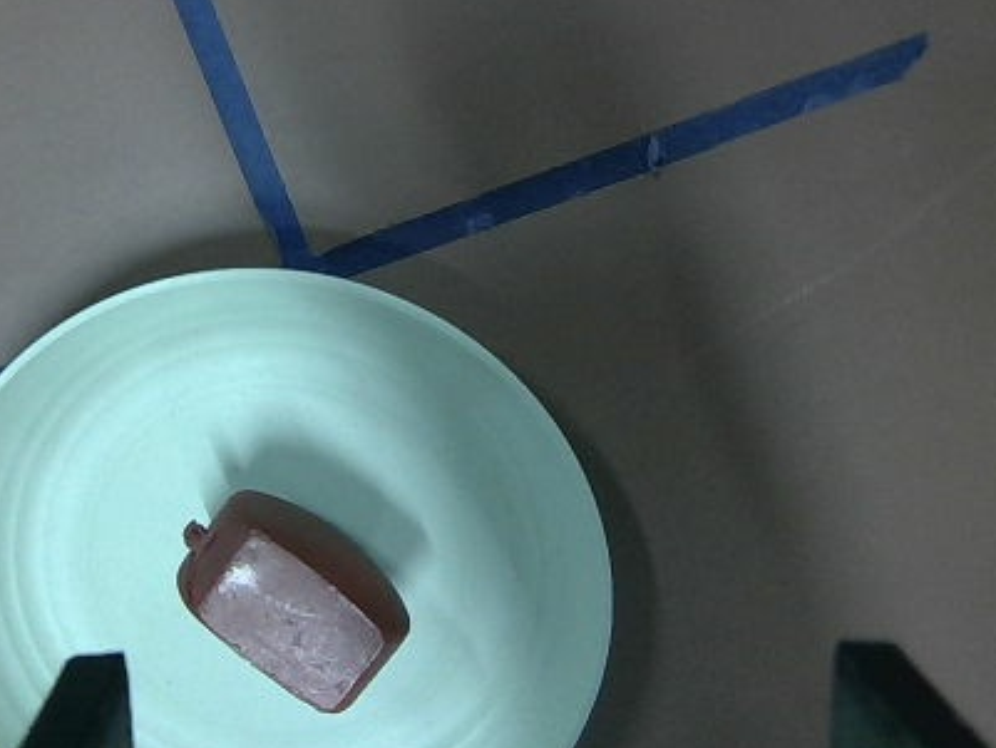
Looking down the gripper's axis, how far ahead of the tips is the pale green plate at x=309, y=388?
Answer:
about 18.0 cm
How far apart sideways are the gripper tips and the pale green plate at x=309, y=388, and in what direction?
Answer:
3.6 cm left
